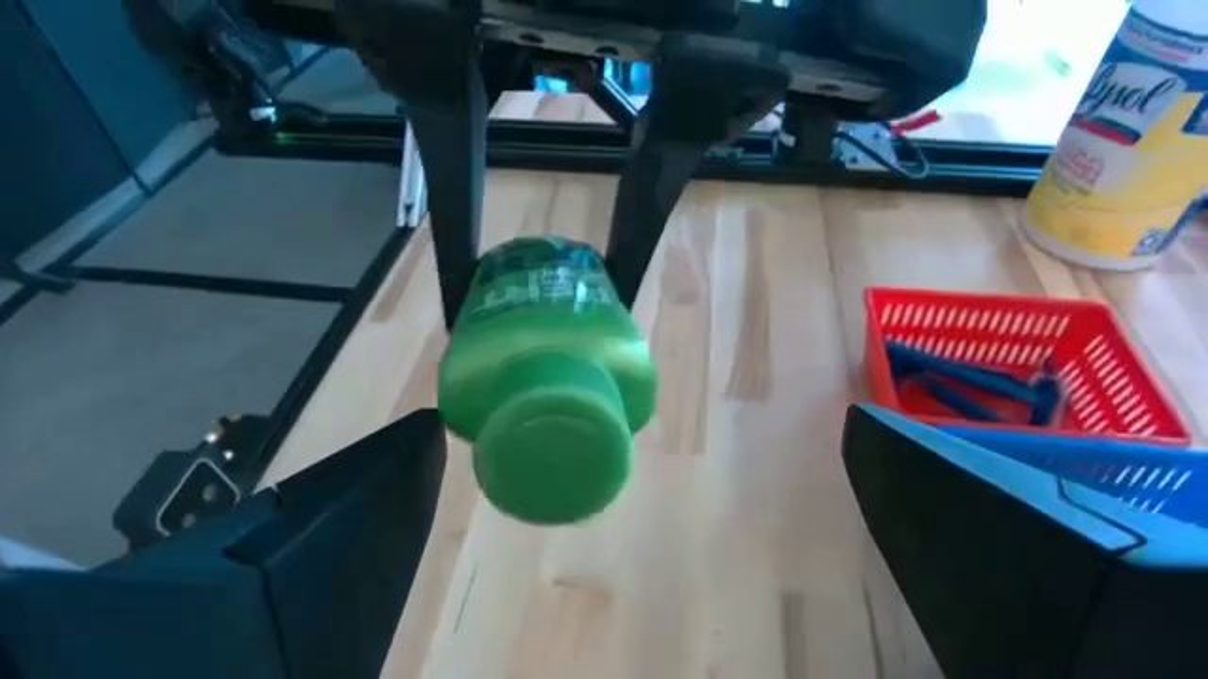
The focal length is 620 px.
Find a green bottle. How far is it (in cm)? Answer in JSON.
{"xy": [548, 383], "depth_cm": 8.9}
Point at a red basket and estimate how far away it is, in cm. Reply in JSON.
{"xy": [995, 331], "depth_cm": 41.4}
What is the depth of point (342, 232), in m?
2.043
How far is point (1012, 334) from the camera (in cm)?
41.4
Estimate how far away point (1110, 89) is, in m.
0.439
